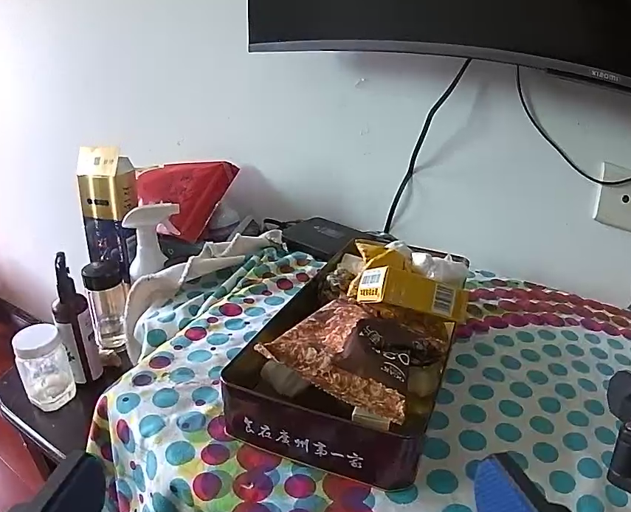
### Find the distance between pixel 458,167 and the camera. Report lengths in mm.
Around 634 millimetres.

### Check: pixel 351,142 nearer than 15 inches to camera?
Nope.

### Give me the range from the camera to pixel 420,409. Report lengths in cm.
Around 29.7 centimetres.

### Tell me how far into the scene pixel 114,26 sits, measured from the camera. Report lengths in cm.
Around 83.2 centimetres.

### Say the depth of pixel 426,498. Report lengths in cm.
Around 28.0 centimetres.

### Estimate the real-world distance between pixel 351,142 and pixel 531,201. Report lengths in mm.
Around 288 millimetres.

